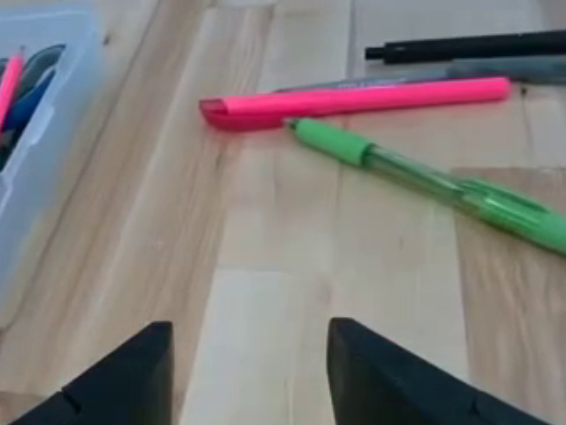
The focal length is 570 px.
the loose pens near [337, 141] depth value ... 10 inches.
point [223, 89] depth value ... 12 inches.
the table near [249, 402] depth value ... 7 inches.
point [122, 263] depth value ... 9 inches.
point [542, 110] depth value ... 10 inches.
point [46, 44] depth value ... 12 inches.
